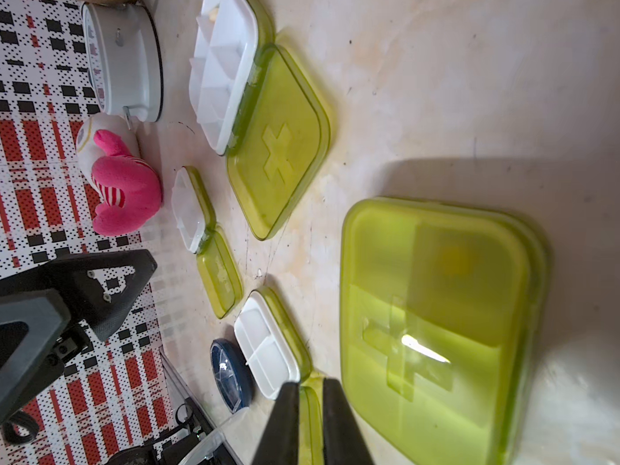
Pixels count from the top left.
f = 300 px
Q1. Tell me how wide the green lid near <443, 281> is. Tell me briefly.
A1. Looks like 7.1 centimeters.

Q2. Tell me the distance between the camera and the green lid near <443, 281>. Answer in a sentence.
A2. It's 9.5 centimeters away.

